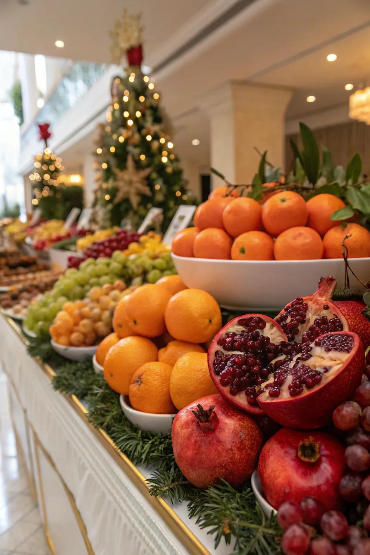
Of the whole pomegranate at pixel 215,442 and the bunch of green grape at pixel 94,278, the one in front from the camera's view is the whole pomegranate.
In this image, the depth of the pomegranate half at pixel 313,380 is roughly 0.50 meters.
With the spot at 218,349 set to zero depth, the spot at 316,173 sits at 0.32 meters.
